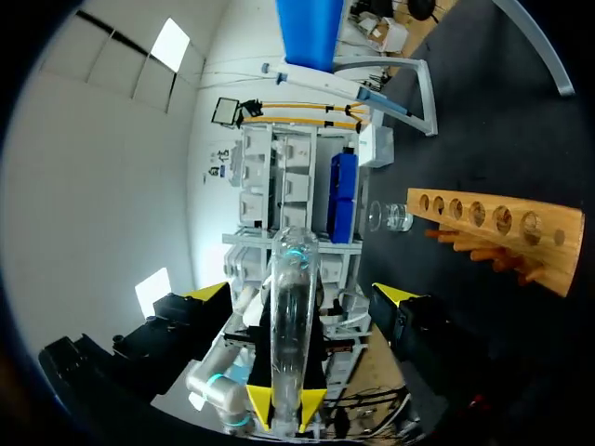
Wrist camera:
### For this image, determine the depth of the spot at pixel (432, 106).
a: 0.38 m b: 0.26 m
b

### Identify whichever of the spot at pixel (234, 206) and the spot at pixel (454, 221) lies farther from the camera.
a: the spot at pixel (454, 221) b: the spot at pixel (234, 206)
b

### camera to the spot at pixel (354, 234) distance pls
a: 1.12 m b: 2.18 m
b

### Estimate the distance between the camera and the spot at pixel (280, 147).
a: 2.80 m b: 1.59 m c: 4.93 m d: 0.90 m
b

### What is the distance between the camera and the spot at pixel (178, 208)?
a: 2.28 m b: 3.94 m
a

